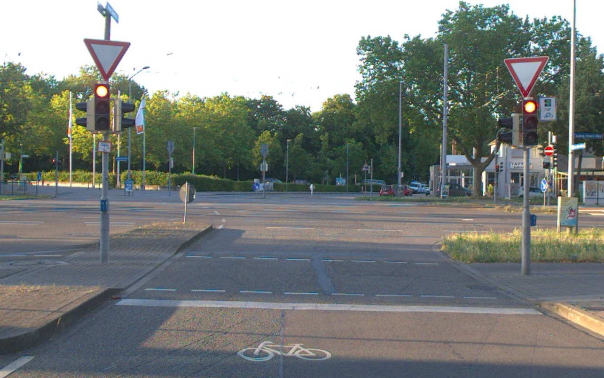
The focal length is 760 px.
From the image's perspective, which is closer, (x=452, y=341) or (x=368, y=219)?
(x=452, y=341)

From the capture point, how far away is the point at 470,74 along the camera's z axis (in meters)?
67.1

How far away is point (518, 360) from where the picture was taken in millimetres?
7010

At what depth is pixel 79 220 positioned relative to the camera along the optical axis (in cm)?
2644

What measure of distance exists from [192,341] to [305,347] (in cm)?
114

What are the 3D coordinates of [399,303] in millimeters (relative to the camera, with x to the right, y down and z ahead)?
(1350, 1509, 10441)

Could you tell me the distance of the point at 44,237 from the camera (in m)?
20.2

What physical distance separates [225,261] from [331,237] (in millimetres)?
7207

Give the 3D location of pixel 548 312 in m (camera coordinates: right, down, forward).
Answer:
(3.25, 1.55, 9.92)

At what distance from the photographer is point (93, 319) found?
8.86 m

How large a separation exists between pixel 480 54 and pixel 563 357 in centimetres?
5938

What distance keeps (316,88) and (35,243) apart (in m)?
20.9

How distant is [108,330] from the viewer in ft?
27.1

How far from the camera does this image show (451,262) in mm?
16348

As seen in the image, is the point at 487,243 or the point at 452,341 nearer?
the point at 452,341

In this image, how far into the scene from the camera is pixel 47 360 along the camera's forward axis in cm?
675

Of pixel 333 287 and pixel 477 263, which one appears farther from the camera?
pixel 477 263

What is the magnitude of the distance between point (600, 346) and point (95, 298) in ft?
19.4

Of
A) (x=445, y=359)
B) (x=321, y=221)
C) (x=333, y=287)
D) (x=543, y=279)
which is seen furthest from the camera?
(x=321, y=221)

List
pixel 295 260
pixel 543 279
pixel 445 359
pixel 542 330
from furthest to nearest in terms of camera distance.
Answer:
pixel 295 260 → pixel 543 279 → pixel 542 330 → pixel 445 359

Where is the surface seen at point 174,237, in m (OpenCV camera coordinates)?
(-3.14, 1.14, 18.82)

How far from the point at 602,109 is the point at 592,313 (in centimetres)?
6527

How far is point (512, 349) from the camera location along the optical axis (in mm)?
7535
